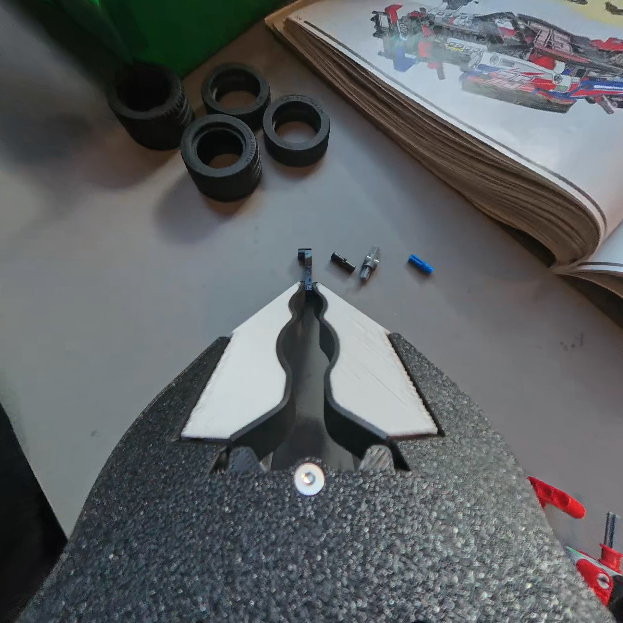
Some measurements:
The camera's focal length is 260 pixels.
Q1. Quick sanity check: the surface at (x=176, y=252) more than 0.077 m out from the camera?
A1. yep

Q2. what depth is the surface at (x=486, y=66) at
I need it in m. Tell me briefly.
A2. The range from the camera to the surface at (x=486, y=66) is 0.160 m.

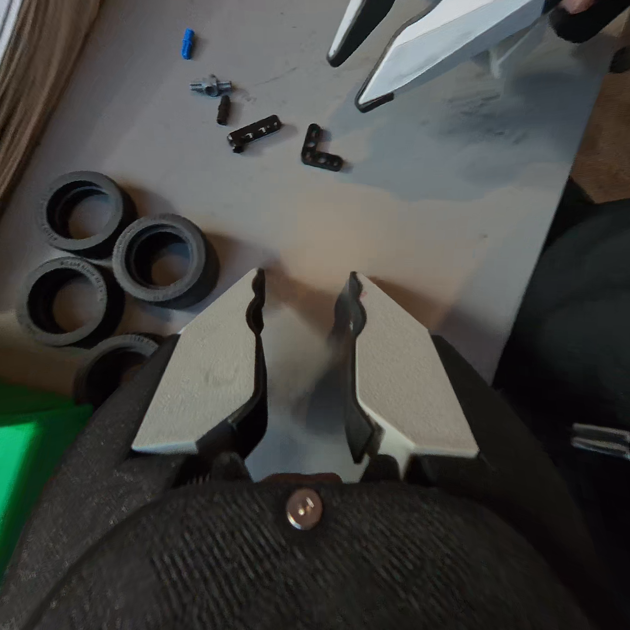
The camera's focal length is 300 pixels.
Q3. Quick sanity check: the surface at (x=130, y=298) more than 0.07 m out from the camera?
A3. yep

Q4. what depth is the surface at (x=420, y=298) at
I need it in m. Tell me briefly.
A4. The range from the camera to the surface at (x=420, y=298) is 0.158 m.

